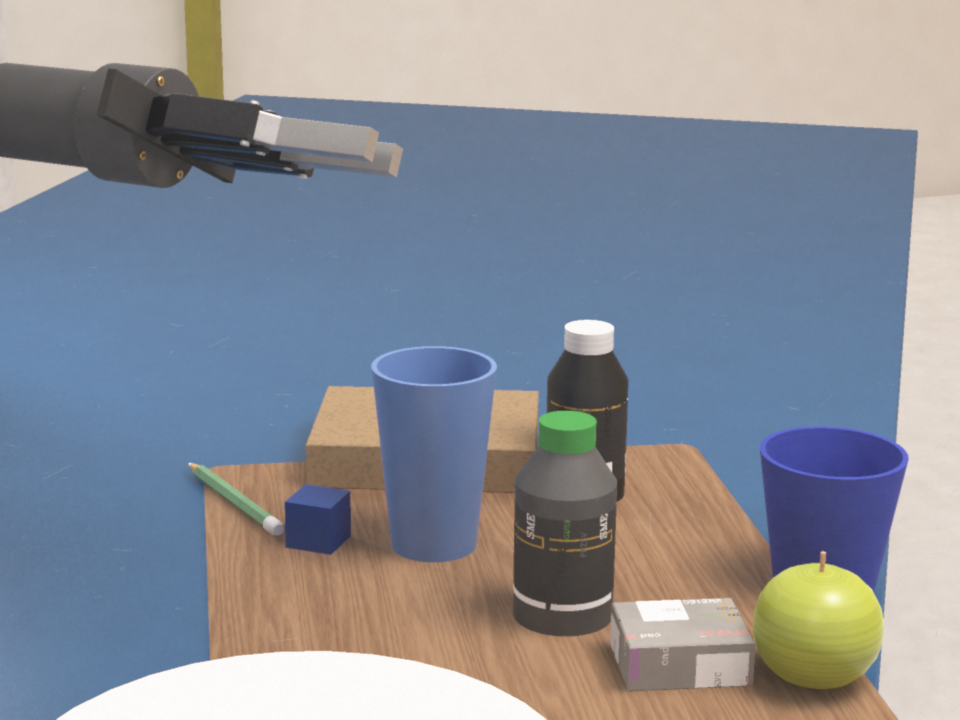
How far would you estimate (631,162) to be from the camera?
2.10 metres

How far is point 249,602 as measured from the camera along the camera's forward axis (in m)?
1.01

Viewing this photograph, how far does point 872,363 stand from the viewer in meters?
1.42

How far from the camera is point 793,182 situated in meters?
2.01

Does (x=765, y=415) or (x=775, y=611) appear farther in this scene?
(x=765, y=415)

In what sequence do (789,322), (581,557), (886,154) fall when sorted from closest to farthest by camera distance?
1. (581,557)
2. (789,322)
3. (886,154)

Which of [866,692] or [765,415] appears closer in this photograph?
[866,692]

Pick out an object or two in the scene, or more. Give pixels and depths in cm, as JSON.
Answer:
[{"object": "cube", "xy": [318, 519], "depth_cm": 106.2}, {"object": "bottle", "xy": [564, 531], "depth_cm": 95.1}]

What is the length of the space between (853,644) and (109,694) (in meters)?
0.36

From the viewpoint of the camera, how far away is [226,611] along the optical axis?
995 mm

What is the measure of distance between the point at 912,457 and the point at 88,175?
5.545 ft

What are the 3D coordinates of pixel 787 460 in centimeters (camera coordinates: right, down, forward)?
(17.4, 5.7, 104.1)

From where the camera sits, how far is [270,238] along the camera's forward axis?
5.782 ft

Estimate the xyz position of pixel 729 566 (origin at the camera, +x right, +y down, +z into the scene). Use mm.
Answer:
(144, 119, 1056)

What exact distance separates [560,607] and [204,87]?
3292 millimetres

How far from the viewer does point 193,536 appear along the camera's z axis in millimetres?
1093

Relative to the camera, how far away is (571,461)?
3.119ft

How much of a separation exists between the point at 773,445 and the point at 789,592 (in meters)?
0.15
